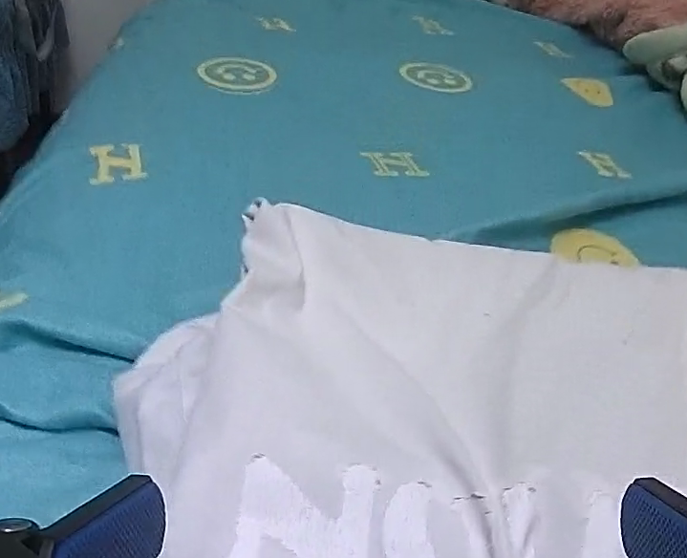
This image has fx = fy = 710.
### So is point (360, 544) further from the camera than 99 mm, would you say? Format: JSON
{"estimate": true}

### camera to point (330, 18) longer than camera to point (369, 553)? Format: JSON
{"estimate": true}

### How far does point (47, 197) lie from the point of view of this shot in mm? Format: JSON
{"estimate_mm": 452}

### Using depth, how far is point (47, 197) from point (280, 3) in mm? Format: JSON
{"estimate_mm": 518}

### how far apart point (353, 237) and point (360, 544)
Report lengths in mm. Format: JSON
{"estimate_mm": 176}

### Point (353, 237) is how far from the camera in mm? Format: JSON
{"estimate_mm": 341}

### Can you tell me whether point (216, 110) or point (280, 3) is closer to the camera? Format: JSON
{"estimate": "point (216, 110)"}

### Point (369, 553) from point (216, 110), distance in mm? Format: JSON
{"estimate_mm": 447}

